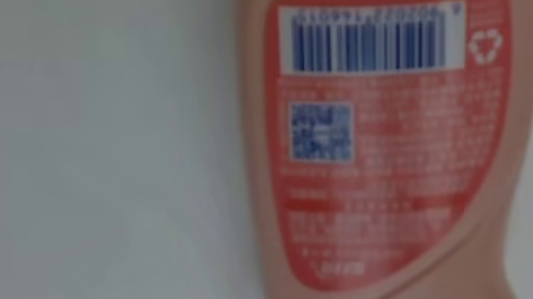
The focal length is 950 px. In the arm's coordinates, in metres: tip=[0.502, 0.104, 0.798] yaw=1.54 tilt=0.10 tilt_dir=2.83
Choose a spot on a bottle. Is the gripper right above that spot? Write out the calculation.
Bottle: pixel (391, 38)
Spot straight below the gripper: (284, 122)
Gap right in the image ≈ 0.017 m
Gap up in the image ≈ 0.016 m
Image right, in the arm's axes = (cos(yaw), sin(yaw)) = (cos(1.54), sin(1.54)) = (0.031, 1.000)
Image up, in the arm's axes = (-sin(yaw), cos(yaw)) = (-1.000, 0.031)
Move = gap right * image right + gap up * image up = 0.017 * (0.031, 1.000) + 0.016 * (-1.000, 0.031) = (-0.015, 0.017) m
New position = tip + move = (0.502, 0.104) + (-0.015, 0.017) = (0.487, 0.121) m
Distance to move = sqrt((-0.015)^2 + 0.017^2) = 0.023 m
Lined up (within 0.02 m)? 0.023 >= 0.02, so no
